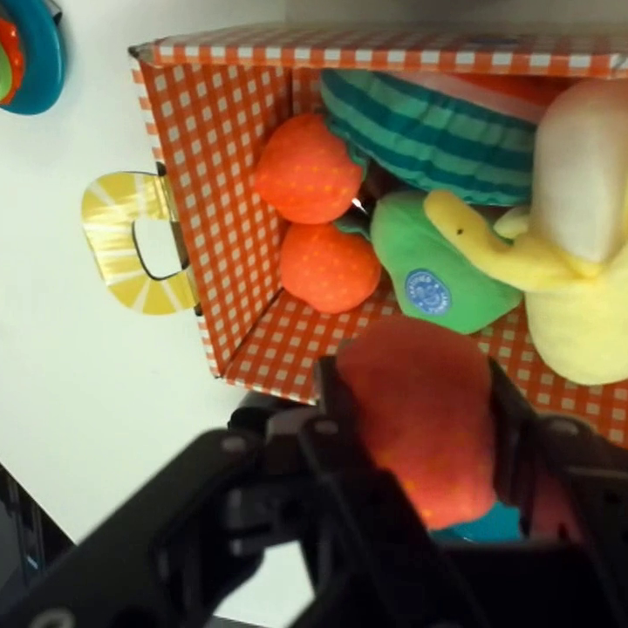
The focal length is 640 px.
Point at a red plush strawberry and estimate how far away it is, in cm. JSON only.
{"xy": [422, 427], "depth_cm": 15.1}
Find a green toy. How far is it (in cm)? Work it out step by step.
Position in the image: (440, 257)
Edges: (373, 213), (486, 326)
Span in the image = √((486 - 373)² + (326 - 213)²) = 160 px
Real span ≈ 7.5 cm
Depth = focal length × real span / span in the image = 640 × 7.5 / 160 = 30.0 cm
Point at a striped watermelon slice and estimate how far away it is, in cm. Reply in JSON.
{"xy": [431, 136], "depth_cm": 25.1}
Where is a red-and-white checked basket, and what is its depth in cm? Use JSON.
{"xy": [214, 218], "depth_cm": 30.2}
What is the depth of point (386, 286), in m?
0.358
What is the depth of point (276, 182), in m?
0.303
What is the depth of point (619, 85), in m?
0.206
